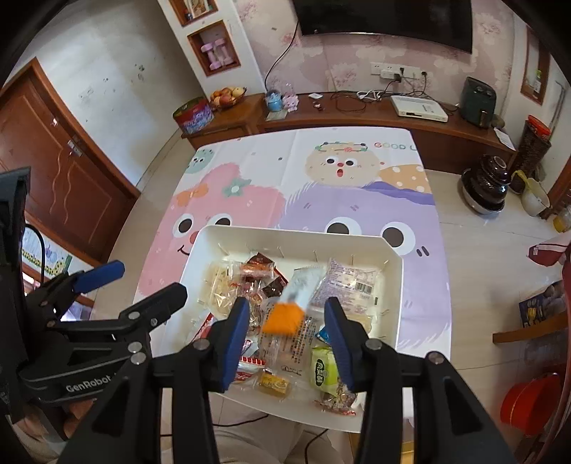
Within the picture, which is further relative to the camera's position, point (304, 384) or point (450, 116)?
point (450, 116)

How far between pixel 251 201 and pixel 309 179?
5.38 inches

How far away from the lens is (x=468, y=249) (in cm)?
90.0

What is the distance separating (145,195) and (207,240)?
2.046 meters

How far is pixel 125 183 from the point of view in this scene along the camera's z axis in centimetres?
170.4

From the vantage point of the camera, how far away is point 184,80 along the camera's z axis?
2.010m

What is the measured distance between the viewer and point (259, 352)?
0.279 meters

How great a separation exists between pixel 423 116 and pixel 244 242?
125.4 centimetres

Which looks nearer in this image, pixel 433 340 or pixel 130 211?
pixel 433 340

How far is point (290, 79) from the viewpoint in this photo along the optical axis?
1208 mm

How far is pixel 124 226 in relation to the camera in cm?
172.7

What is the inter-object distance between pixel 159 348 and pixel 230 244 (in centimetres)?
26.8

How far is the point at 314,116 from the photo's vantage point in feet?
3.631

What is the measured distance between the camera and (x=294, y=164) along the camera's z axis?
1.624ft

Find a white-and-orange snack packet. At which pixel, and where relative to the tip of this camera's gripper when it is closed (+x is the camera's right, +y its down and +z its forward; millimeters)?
(300, 286), offset (18, 18, 165)

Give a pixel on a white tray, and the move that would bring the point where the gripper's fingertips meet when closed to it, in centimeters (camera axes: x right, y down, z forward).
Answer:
(286, 232), offset (-0.1, -5.5, 17.8)

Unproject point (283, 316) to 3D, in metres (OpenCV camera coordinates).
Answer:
(-0.004, 0.088, 0.262)

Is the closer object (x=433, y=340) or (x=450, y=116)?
(x=433, y=340)

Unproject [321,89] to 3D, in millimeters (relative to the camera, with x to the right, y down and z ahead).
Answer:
(245, -1104, 1237)
